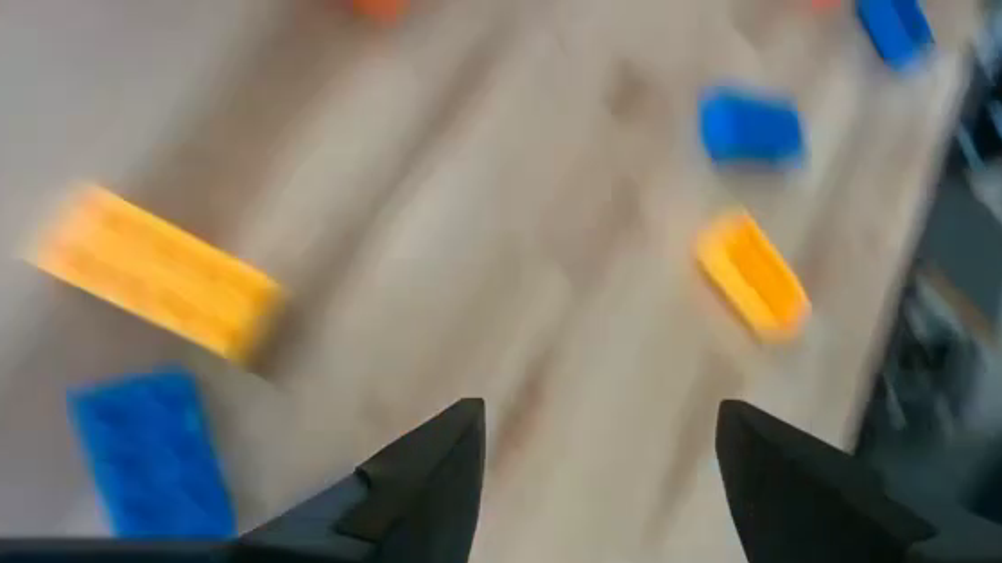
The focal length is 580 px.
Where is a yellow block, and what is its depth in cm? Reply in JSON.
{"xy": [110, 248], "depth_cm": 18.7}
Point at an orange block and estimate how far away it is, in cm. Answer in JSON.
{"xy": [739, 257], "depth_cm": 32.6}
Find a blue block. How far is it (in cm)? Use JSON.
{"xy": [137, 413], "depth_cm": 19.4}
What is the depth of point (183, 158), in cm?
21.6
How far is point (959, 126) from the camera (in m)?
0.482
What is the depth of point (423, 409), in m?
0.251
